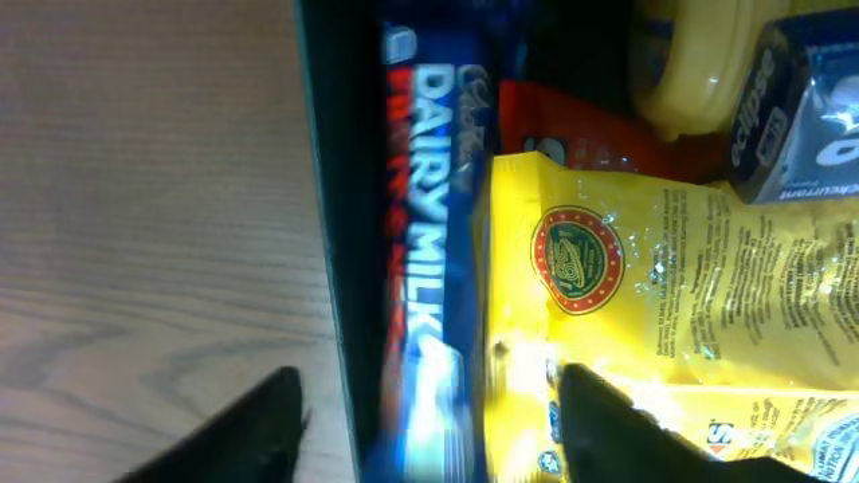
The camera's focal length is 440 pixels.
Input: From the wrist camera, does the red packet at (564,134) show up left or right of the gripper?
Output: right
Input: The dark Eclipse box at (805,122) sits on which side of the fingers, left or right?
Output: right
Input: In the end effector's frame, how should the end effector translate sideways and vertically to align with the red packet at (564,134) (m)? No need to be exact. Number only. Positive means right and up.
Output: 0.04, 0.04
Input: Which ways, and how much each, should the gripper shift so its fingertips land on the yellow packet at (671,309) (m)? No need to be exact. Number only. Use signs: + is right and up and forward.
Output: 0.06, 0.01, 0.02
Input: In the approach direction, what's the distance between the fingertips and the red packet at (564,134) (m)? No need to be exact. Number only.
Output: 0.07
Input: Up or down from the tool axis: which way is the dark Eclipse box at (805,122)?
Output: up
